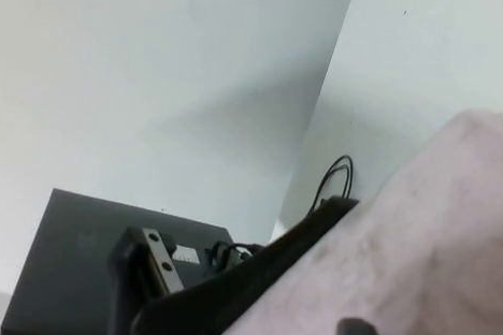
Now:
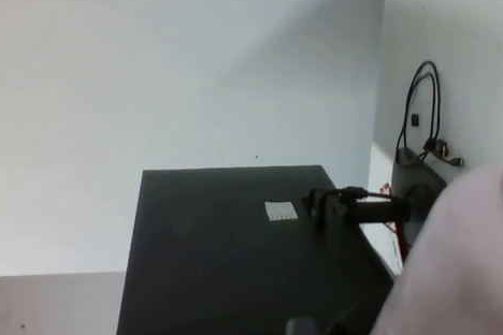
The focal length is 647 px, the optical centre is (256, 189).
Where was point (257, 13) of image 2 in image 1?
[205, 75]
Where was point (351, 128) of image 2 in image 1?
[261, 203]
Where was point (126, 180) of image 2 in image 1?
[31, 195]
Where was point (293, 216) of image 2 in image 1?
[196, 261]
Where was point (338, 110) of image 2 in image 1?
[253, 183]
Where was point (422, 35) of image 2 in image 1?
[346, 133]
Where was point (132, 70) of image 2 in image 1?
[73, 91]
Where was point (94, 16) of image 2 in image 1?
[51, 31]
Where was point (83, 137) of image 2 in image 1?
[2, 141]
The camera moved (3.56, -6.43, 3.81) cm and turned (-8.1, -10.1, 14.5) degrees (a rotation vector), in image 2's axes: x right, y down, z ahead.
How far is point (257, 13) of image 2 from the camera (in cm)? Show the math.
In image 1: (205, 75)
Lens distortion: small
With the camera's turn undone = (205, 75) rotated by (8.1, 10.1, -14.5) degrees = (279, -19)
Parallax in y = -19 - 13 = -32 px
Pixels from centre = -19 - 189 = -208 px
Depth = (focal length × move down - pixels from centre × move ahead) / parallax = (647 × (-6.43) - (-208) × 3.81) / (-32) = (-4160.21 - (-792.48)) / (-32) = -3367.73 / (-32) = 105.2 cm
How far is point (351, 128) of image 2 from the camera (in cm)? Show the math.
In image 1: (261, 203)
Lens distortion: small
With the camera's turn undone = (261, 203) rotated by (8.1, 10.1, -14.5) degrees = (368, 95)
Parallax in y = 95 - 128 = -33 px
Pixels from centre = 95 - 189 = -94 px
Depth = (focal length × move down - pixels from centre × move ahead) / parallax = (647 × (-6.43) - (-94) × 3.81) / (-33) = (-4160.21 - (-358.14)) / (-33) = -3802.07 / (-33) = 115.2 cm
